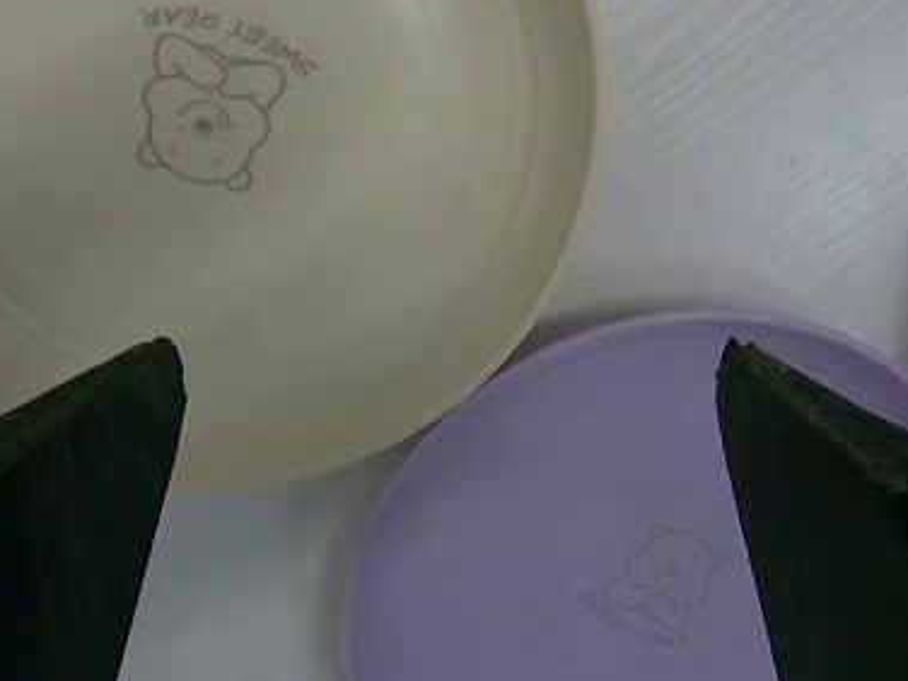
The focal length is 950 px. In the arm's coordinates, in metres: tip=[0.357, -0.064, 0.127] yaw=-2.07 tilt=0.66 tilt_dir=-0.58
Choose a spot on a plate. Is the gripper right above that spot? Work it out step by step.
Plate: pixel (177, 13)
Where the gripper would land: (437, 228)
Gap right in the image ≈ -0.065 m
Gap up in the image ≈ 0.058 m
Image right, in the arm's axes = (cos(yaw), sin(yaw)) = (cos(-2.07), sin(-2.07)) = (-0.479, -0.878)
Image up, in the arm's axes = (-sin(yaw), cos(yaw)) = (0.878, -0.479)
Move = gap right * image right + gap up * image up = -0.065 * (-0.479, -0.878) + 0.058 * (0.878, -0.479) = (0.082, 0.029) m
New position = tip + move = (0.357, -0.064) + (0.082, 0.029) = (0.439, -0.035) m
Length of the move = sqrt(0.082^2 + 0.029^2) = 0.087 m
Lined up (within 0.02 m)? 0.087 >= 0.02, so no
